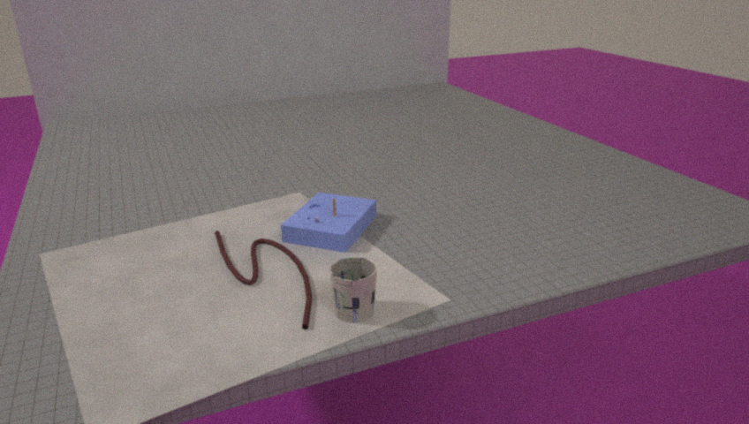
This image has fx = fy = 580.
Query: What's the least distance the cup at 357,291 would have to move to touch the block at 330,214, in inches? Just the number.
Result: 4.4
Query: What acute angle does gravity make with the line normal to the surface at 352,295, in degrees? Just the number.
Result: 87
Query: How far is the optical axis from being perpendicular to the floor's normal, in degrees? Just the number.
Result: 24
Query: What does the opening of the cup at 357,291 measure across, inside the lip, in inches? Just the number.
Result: 1.8
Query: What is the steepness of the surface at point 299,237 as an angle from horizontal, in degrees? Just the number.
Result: 90
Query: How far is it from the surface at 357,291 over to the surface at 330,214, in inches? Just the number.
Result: 8.9
